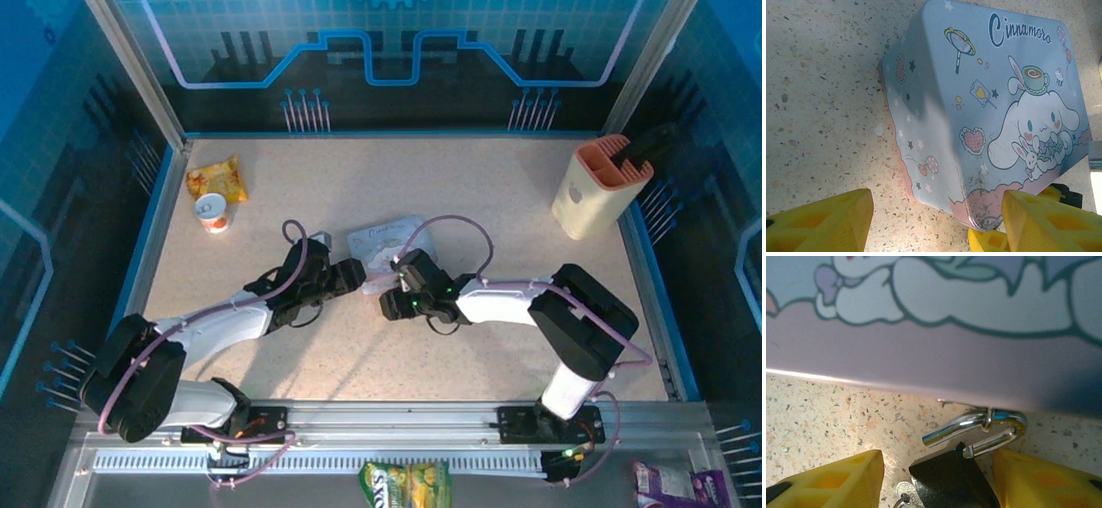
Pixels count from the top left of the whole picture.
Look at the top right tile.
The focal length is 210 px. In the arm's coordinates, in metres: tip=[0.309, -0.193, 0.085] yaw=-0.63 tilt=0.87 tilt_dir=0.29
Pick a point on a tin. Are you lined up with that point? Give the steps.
Tin: pixel (986, 105)
Going straight down, the gripper lands at: (879, 185)
Error right in the picture ≈ 0.036 m
Error up in the picture ≈ 0.051 m
Picture right, in the arm's axes = (cos(yaw), sin(yaw)) = (cos(-0.63), sin(-0.63)) = (0.808, -0.589)
Picture up, in the arm's axes = (-sin(yaw), cos(yaw)) = (0.589, 0.808)
Move = error right × picture right + error up × picture up = 0.036 × (0.808, -0.589) + 0.051 × (0.589, 0.808) = (0.059, 0.020) m
Target = tip + move = (0.309, -0.193) + (0.059, 0.020) = (0.368, -0.173) m
Length of the move = √(0.059² + 0.020²) = 0.062 m
Lined up (within 0.02 m)? 0.062 ≥ 0.02, so no
